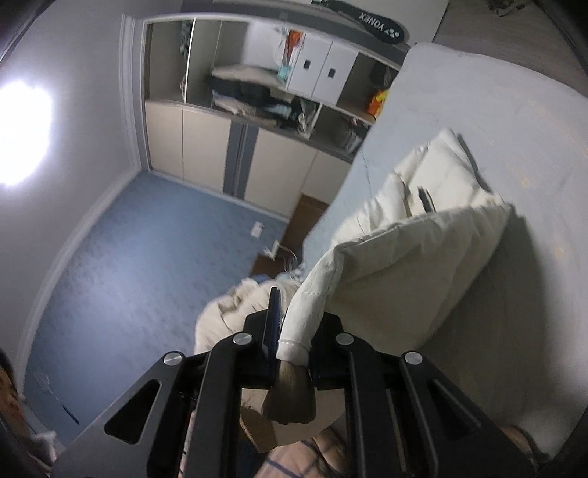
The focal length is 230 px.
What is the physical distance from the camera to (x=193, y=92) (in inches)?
64.02

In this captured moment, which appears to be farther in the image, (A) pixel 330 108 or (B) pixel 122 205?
(B) pixel 122 205

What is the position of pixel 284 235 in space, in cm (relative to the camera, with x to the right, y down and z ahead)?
(-6.8, -2.7, 185.9)

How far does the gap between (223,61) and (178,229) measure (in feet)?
5.771

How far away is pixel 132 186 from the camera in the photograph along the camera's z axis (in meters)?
2.176

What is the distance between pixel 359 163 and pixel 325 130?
41.84 inches

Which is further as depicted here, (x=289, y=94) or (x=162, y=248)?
(x=162, y=248)

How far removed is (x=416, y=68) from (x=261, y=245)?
1.930 meters

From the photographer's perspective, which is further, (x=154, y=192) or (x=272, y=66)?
(x=154, y=192)

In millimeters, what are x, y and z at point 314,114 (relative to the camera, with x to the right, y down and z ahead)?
(172, -1010, 1638)

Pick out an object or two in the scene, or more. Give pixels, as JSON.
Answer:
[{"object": "bed", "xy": [515, 129]}]

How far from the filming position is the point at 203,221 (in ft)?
7.145

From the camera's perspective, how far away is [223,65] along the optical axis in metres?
1.650

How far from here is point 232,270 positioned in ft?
6.497

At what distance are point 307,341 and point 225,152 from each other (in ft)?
7.029

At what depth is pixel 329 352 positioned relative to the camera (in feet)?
0.247

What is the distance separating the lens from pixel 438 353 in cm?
23.1

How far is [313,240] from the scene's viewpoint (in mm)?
1575
